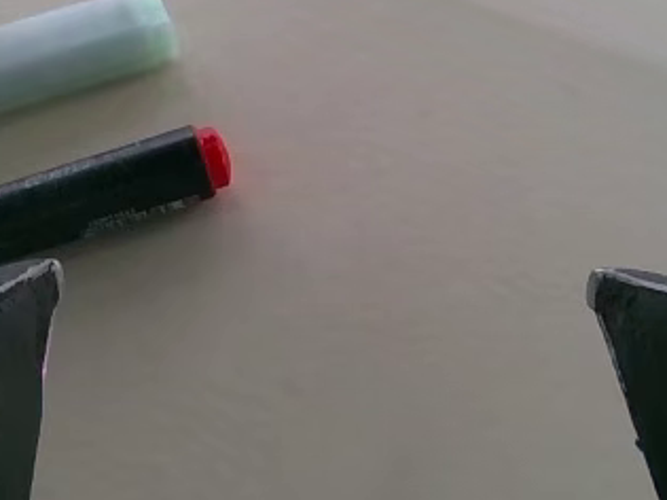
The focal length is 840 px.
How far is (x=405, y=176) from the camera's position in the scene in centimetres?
19.1

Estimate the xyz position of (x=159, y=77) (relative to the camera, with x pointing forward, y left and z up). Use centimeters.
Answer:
(21.2, 4.5, 4.5)

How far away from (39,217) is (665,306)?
0.447 feet

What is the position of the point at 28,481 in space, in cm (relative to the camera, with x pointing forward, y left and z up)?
(8.6, 3.2, -2.4)

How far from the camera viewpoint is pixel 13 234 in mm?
182

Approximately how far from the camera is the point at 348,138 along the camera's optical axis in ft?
0.650

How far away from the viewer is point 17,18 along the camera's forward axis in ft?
0.764

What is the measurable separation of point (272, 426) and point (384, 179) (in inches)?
2.50

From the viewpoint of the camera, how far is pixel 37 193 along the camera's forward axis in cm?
18.2

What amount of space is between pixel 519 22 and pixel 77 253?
0.414 feet

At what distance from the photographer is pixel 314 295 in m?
0.175

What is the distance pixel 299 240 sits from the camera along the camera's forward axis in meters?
0.183

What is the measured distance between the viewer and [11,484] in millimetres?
80

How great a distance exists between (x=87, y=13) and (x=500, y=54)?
0.349 ft

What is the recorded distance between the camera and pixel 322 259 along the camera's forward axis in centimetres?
18.0

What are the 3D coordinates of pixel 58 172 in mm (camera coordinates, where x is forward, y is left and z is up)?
(184, 62, 17)

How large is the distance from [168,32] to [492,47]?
0.275 feet

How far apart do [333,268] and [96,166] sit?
0.058 m
